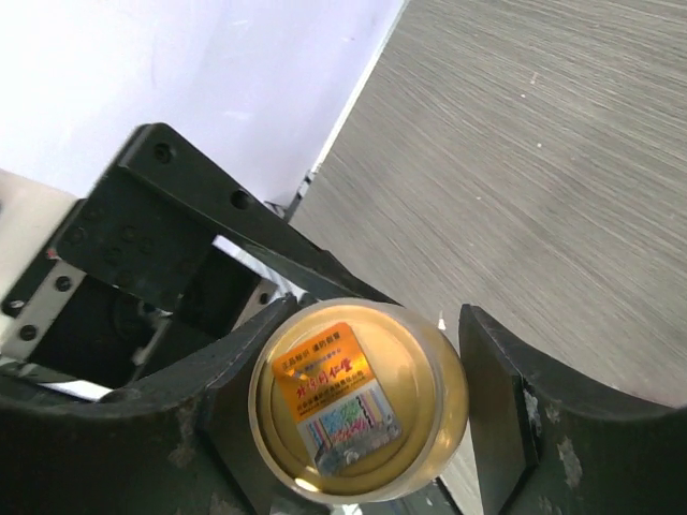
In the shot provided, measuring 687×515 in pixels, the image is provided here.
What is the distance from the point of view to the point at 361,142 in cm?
59.9

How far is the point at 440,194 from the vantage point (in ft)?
1.555

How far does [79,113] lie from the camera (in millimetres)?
575

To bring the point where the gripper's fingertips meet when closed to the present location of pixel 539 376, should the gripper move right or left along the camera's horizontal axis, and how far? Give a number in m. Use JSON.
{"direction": "right", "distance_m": 0.025}

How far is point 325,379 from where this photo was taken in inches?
3.63

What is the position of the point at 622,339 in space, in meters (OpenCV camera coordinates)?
(0.199, 0.059, 0.313)

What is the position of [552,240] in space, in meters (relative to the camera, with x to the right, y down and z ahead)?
(0.173, -0.014, 0.368)

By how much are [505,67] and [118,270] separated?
1.313ft

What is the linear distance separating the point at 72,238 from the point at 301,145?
1.870ft

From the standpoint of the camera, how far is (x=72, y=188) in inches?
24.55

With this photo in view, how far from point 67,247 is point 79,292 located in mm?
18

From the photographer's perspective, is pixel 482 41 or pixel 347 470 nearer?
pixel 347 470

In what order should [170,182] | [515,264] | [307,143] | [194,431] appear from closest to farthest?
[194,431] < [170,182] < [515,264] < [307,143]

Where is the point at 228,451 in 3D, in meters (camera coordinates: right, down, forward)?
(-0.021, 0.035, 0.085)

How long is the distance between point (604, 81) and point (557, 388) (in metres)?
0.369

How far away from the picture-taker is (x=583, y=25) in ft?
1.238

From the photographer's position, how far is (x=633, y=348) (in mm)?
306

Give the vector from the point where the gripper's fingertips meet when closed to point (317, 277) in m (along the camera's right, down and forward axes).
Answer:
(-0.020, -0.010, 0.025)

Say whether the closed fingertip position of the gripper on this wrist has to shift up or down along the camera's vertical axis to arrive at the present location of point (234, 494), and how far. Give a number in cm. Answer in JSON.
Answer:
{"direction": "down", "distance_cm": 2.7}

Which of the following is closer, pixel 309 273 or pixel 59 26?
pixel 309 273

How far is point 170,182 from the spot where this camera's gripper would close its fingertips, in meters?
0.089

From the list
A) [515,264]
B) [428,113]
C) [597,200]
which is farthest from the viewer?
[428,113]

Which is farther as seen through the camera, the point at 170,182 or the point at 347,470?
the point at 170,182

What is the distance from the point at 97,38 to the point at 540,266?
0.526m

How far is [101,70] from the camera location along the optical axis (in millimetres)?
556

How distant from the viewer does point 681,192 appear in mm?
298

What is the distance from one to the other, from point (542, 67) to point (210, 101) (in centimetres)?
41.6
